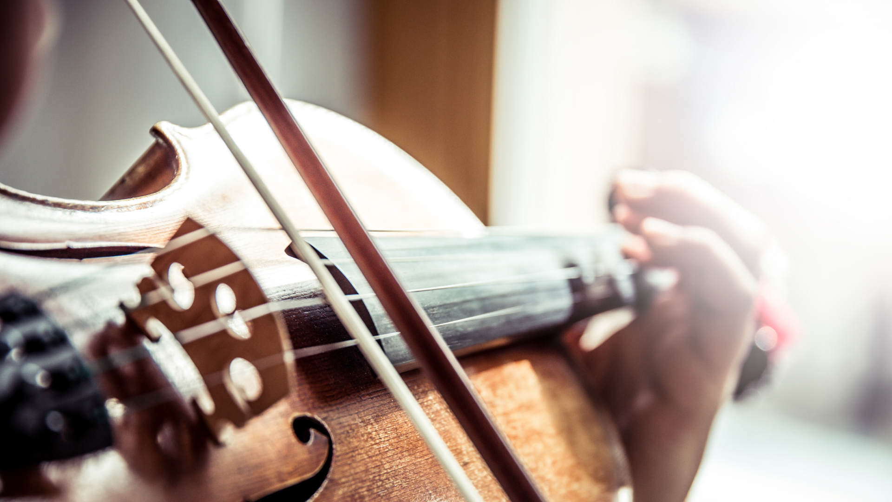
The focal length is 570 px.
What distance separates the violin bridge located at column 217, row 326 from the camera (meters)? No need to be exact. approximately 0.11 m
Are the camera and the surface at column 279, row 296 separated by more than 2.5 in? yes
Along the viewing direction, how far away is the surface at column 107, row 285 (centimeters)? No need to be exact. approximately 10 cm
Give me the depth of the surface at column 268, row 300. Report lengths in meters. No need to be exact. approximately 0.12 m
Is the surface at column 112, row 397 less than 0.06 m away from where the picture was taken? no
